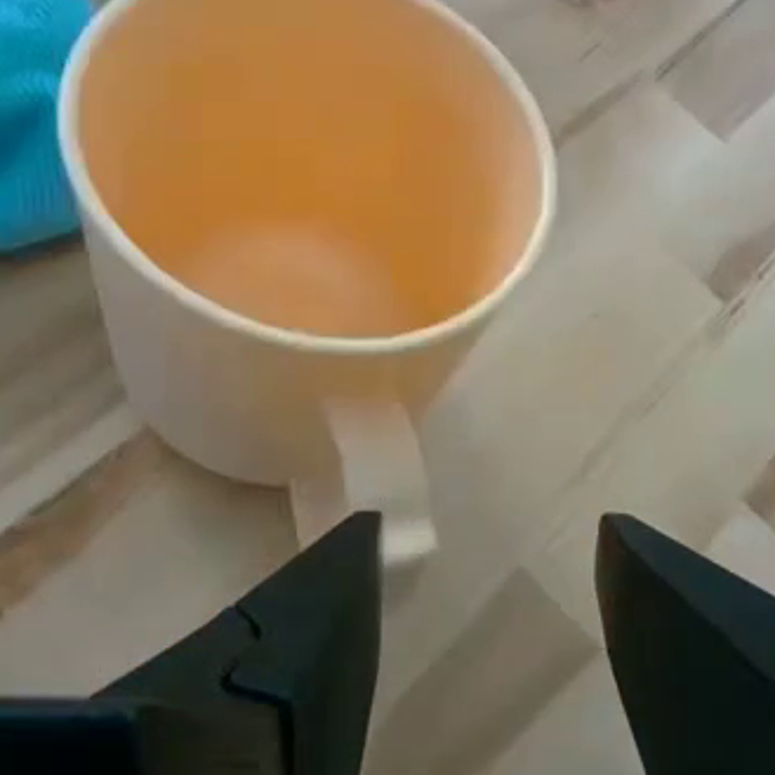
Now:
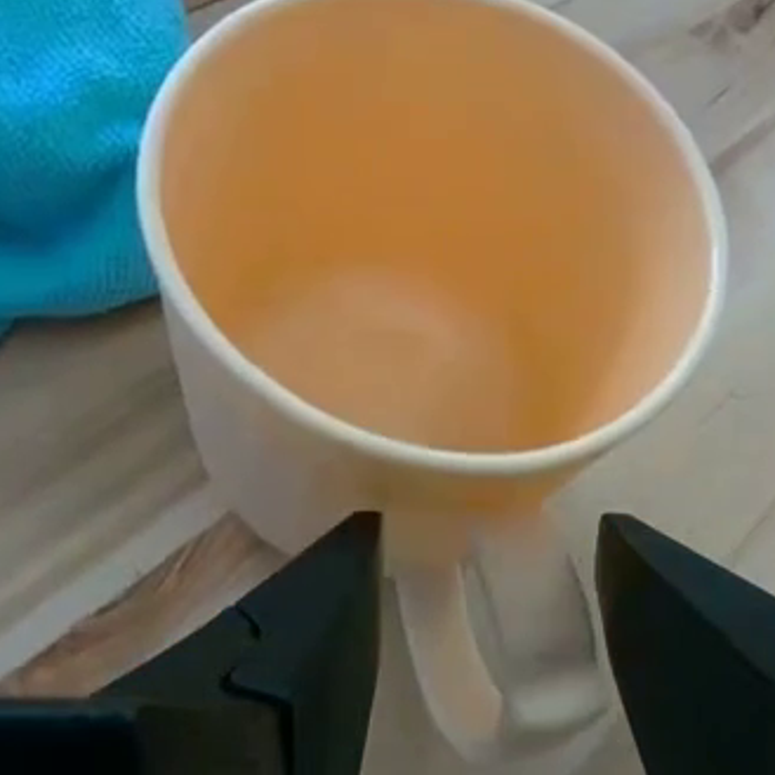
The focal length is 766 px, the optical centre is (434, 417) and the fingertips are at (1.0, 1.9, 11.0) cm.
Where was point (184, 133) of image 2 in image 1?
[95, 94]
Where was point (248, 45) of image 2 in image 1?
[148, 18]
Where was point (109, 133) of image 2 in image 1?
[21, 80]
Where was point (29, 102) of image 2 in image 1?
out of view
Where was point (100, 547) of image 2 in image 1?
[29, 459]
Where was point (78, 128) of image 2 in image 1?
out of view
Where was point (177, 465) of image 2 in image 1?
[99, 384]
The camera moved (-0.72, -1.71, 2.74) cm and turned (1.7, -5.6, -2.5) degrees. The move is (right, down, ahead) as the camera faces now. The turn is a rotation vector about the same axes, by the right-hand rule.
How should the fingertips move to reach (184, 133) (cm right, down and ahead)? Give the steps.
Match in image 1: (95, 94)
Lens distortion: too large to triangulate
Depth ≈ 10.0 cm
Right of the camera = (x - centre x) * depth / focal length = (184 - 434) * 10.0 / 766 = -3.3 cm
Down from the camera = (y - centre y) * depth / focal length = (133 - 417) * 10.0 / 766 = -3.7 cm
Offset = (right, down, depth) - fingertips = (-3.3, -3.7, 10.0) - (1.0, 1.9, 11.0) = (-4.3, -5.6, -1.0) cm
Between the fingers? no
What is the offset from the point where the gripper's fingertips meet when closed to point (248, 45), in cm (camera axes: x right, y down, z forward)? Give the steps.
Match in image 1: (148, 18)
Lens distortion: too large to triangulate
Depth ≈ 10.4 cm
Right of the camera = (x - centre x) * depth / focal length = (248 - 434) * 10.4 / 766 = -2.5 cm
Down from the camera = (y - centre y) * depth / focal length = (45 - 417) * 10.4 / 766 = -5.1 cm
Offset = (right, down, depth) - fingertips = (-2.5, -5.1, 10.4) - (1.0, 1.9, 11.0) = (-3.5, -7.0, -0.6) cm
Between the fingers? no
